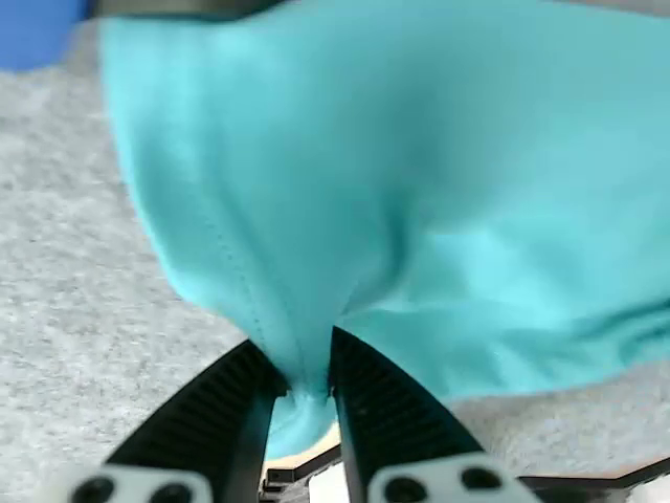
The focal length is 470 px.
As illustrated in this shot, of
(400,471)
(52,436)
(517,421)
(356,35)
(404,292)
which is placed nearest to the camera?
(400,471)

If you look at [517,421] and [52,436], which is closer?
[52,436]

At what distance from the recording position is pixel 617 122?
0.385 feet

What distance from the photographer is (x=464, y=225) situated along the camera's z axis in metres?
0.136

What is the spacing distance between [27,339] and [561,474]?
0.307m

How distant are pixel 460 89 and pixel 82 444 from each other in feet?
0.714

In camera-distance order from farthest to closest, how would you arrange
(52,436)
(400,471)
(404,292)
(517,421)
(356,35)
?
(517,421) → (52,436) → (404,292) → (356,35) → (400,471)

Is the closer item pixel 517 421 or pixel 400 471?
pixel 400 471

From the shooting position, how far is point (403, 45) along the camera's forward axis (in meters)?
0.100

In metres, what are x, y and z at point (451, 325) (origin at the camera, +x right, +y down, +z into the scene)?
(0.045, 0.027, 0.167)

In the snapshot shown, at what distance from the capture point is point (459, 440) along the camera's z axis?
0.085m

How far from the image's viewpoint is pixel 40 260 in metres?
0.143

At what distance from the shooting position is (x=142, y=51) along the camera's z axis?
99 mm

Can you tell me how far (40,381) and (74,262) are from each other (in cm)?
6.9

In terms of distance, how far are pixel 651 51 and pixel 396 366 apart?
0.091 meters

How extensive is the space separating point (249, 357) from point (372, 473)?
42mm

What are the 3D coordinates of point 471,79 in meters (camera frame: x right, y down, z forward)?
(0.033, -0.038, 0.107)

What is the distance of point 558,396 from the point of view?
231 millimetres

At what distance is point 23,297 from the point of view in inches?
6.02

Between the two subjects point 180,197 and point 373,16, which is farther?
point 180,197

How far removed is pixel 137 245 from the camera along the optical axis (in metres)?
0.142

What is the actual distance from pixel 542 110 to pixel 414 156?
3.1 cm

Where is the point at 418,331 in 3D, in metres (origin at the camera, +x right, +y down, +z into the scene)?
(0.033, 0.029, 0.166)
